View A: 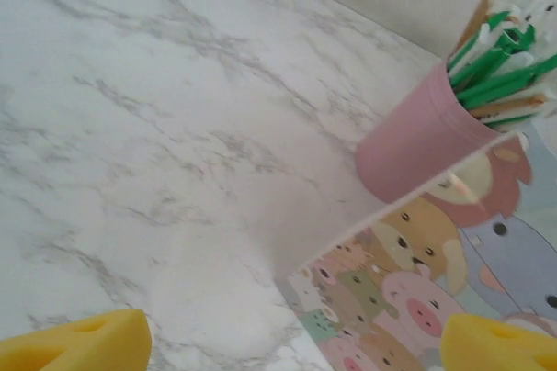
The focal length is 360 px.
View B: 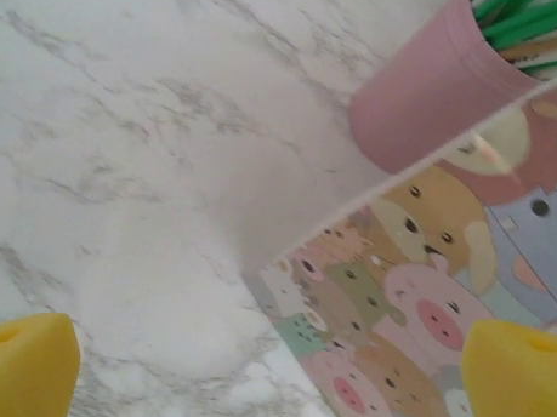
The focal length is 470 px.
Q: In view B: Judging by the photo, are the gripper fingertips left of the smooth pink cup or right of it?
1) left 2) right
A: 1
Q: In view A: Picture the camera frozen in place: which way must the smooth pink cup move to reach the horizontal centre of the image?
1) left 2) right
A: 1
